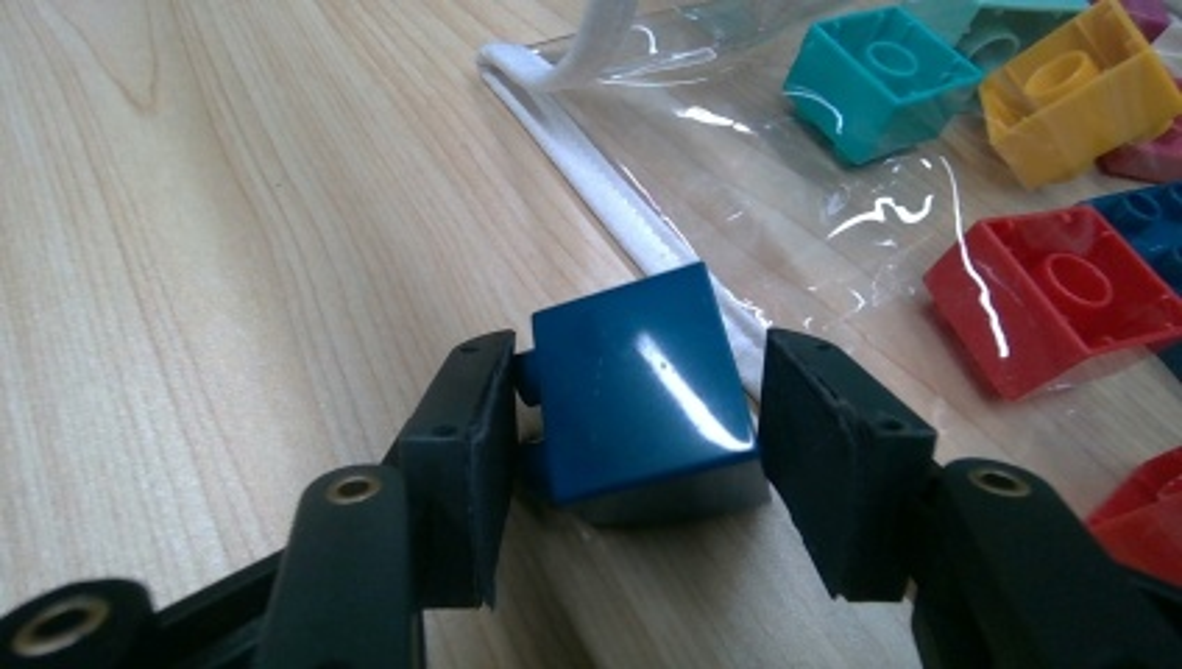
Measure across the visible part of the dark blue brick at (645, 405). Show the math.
Actual size: about 2.8 cm
Edge pixels: (540, 436), (741, 379)
Size in the image = sqrt((741 - 540)^2 + (436 - 379)^2) = 209 px
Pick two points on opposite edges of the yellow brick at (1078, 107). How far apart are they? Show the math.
Actual size: about 3.4 cm
Edge pixels: (1035, 42), (1108, 152)
Size in the image = sqrt((1108 - 1035)^2 + (152 - 42)^2) = 132 px
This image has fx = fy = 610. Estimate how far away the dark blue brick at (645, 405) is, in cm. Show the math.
Depth = focal length * actual size / size in the image = 610 * 2.8 / 209 = 8.2 cm
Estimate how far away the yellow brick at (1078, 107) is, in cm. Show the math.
Depth = focal length * actual size / size in the image = 610 * 3.4 / 132 = 15.7 cm
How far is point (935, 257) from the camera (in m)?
0.143
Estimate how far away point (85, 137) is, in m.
0.133
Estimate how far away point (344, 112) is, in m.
0.147
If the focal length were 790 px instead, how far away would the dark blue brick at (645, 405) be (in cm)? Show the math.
Depth = focal length * actual size / size in the image = 790 * 2.8 / 209 = 10.6 cm
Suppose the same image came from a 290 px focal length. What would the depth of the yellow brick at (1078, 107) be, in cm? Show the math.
Depth = focal length * actual size / size in the image = 290 * 3.4 / 132 = 7.5 cm
